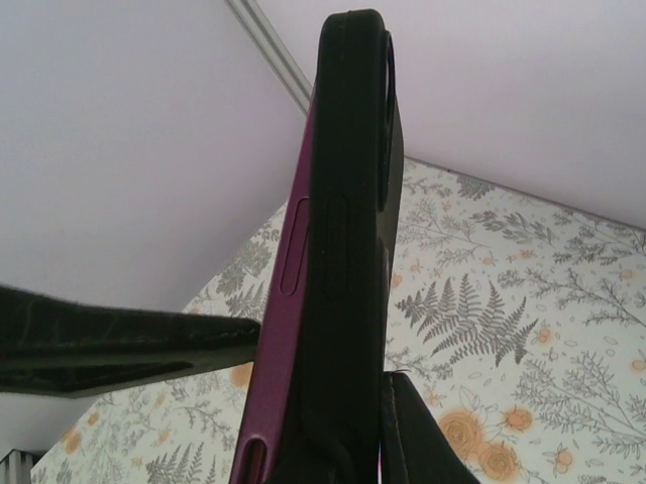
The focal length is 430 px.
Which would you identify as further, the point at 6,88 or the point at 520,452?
the point at 6,88

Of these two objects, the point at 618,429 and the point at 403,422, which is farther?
the point at 618,429

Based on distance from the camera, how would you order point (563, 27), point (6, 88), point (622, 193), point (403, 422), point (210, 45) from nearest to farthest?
point (403, 422) < point (563, 27) < point (622, 193) < point (6, 88) < point (210, 45)

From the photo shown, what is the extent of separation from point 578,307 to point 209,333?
0.395m

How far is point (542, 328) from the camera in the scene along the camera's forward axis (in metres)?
0.389

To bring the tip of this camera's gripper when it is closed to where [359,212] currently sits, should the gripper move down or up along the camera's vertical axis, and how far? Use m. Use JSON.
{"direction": "up", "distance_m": 0.040}

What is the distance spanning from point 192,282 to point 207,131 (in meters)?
0.259

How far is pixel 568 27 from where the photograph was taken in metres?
0.297

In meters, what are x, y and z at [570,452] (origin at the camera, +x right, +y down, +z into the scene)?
(0.195, 0.166, 0.320)

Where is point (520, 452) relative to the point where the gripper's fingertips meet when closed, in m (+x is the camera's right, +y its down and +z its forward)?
(0.151, 0.139, 0.245)

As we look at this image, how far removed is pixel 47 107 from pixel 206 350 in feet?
2.025

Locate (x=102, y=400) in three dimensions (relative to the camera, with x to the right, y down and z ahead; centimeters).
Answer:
(-32.9, 23.9, 67.9)

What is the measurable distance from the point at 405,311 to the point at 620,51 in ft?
1.028

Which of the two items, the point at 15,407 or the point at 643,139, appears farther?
the point at 15,407

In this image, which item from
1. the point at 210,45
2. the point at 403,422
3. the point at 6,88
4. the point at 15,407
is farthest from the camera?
the point at 15,407

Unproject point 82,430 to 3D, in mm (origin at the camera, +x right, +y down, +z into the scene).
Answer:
(-351, 276, 664)

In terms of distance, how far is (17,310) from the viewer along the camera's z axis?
0.276ft

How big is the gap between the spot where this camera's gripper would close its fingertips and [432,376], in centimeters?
35.4

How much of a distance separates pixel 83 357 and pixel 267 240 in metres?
0.624

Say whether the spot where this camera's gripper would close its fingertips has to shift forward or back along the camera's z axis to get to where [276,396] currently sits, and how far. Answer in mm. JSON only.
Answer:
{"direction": "back", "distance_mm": 25}

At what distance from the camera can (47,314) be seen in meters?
0.085

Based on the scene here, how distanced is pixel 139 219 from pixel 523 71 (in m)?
0.570

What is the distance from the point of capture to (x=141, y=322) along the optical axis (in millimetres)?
88

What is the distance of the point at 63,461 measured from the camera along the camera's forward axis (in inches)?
25.33

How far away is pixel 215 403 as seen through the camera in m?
0.554

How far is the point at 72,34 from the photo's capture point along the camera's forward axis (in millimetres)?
566

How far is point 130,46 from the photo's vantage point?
0.602 m
